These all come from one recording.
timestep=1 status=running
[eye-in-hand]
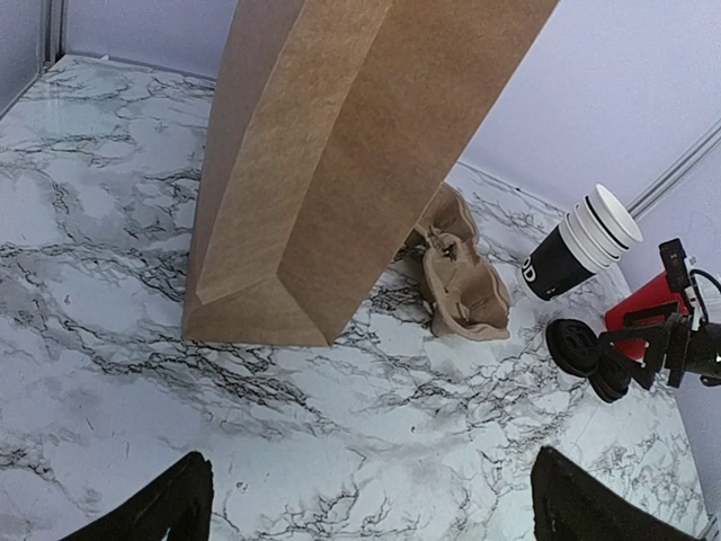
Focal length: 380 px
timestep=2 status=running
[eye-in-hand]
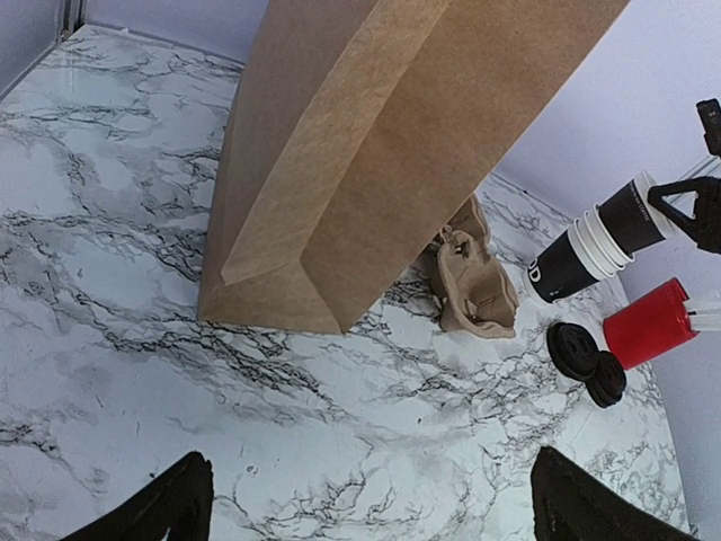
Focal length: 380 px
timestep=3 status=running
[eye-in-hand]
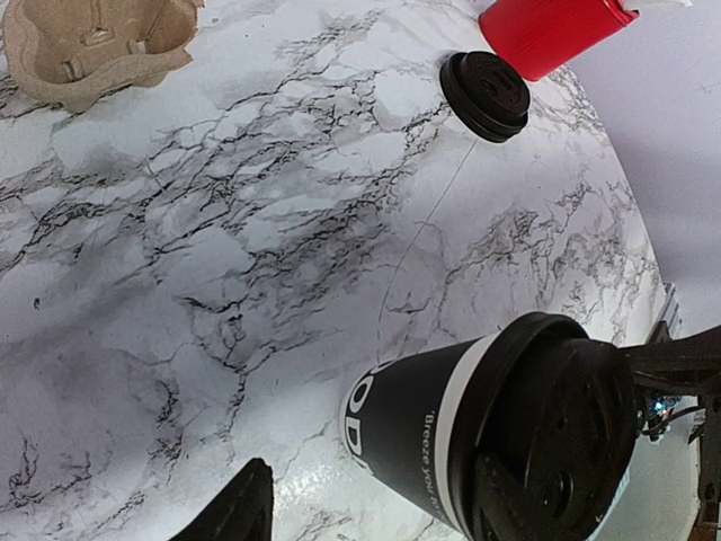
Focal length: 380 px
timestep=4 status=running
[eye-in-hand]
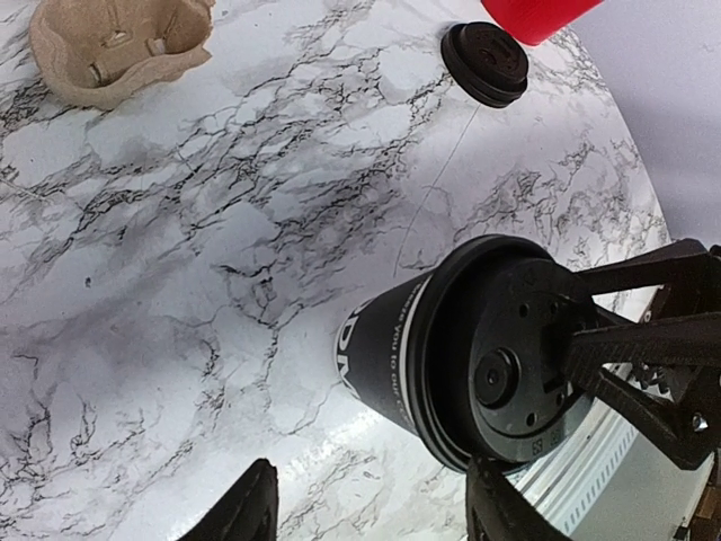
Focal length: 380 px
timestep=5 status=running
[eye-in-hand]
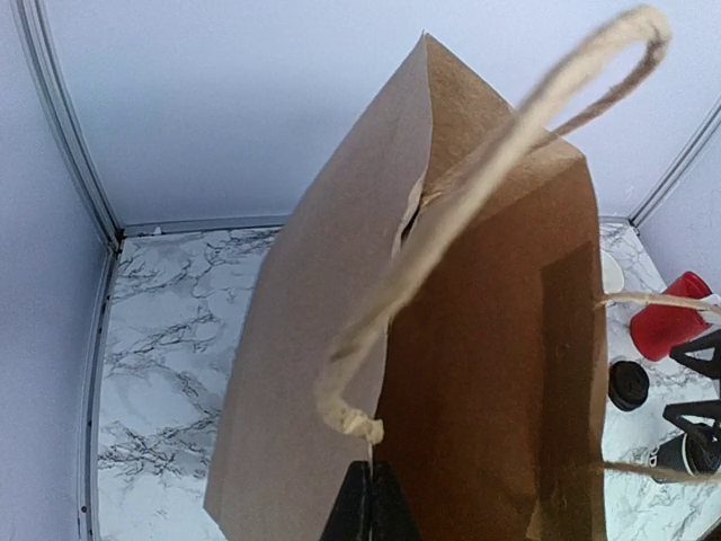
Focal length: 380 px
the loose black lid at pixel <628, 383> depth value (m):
0.510
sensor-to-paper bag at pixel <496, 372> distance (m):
0.194
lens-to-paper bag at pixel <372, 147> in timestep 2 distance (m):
0.186
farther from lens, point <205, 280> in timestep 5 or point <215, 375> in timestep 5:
point <205, 280> in timestep 5
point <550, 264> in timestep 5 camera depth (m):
0.186
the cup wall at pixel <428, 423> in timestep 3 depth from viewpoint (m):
0.106
